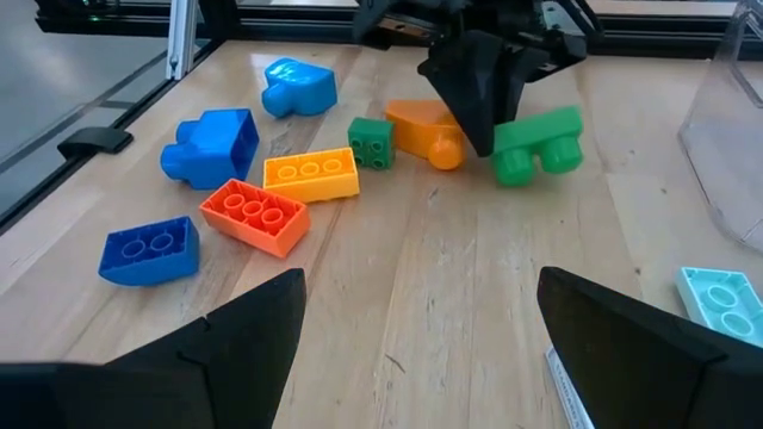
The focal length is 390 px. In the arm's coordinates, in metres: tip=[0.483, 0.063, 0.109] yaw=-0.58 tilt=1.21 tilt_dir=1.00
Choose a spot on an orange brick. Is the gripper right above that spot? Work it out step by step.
Orange brick: at (426, 129)
Going straight down, the gripper lands at: (416, 421)
Offset right in the picture ≈ 0.020 m
Offset up in the picture ≈ 0.191 m
Picture right, in the arm's axes = (cos(yaw), sin(yaw)) = (cos(-0.58), sin(-0.58)) = (0.836, -0.548)
Picture up, in the arm's axes = (-sin(yaw), cos(yaw)) = (0.548, 0.836)
Move = offset right × picture right + offset up × picture up = 0.020 × (0.836, -0.548) + 0.191 × (0.548, 0.836) = (0.121, 0.149) m
Target = tip + move = (0.483, 0.063) + (0.121, 0.149) = (0.604, 0.212) m
Length of the move = √(0.121² + 0.149²) = 0.192 m
Lined up (within 0.02 m)? 0.192 ≥ 0.02, so no
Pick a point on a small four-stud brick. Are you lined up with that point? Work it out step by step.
Small four-stud brick: at (371, 141)
Going straight down, the gripper lands at: (416, 421)
Offset right in the picture ≈ -0.022 m
Offset up in the picture ≈ 0.182 m
Picture right, in the arm's axes = (cos(yaw), sin(yaw)) = (cos(-0.58), sin(-0.58)) = (0.836, -0.548)
Picture up, in the arm's axes = (-sin(yaw), cos(yaw)) = (0.548, 0.836)
Move = offset right × picture right + offset up × picture up = -0.022 × (0.836, -0.548) + 0.182 × (0.548, 0.836) = (0.081, 0.164) m
Target = tip + move = (0.483, 0.063) + (0.081, 0.164) = (0.564, 0.227) m
Length of the move = √(0.081² + 0.164²) = 0.183 m
Lined up (within 0.02 m)? 0.183 ≥ 0.02, so no
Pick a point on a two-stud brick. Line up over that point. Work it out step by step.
Two-stud brick: at (539, 142)
Going straight down, the gripper lands at: (416, 421)
Offset right in the picture ≈ 0.093 m
Offset up in the picture ≈ 0.159 m
Picture right, in the arm's axes = (cos(yaw), sin(yaw)) = (cos(-0.58), sin(-0.58)) = (0.836, -0.548)
Picture up, in the arm's axes = (-sin(yaw), cos(yaw)) = (0.548, 0.836)
Move = offset right × picture right + offset up × picture up = 0.093 × (0.836, -0.548) + 0.159 × (0.548, 0.836) = (0.165, 0.082) m
Target = tip + move = (0.483, 0.063) + (0.165, 0.082) = (0.648, 0.145) m
Length of the move = √(0.165² + 0.082²) = 0.184 m
Lined up already (within 0.02 m)? 0.184 ≥ 0.02, so no
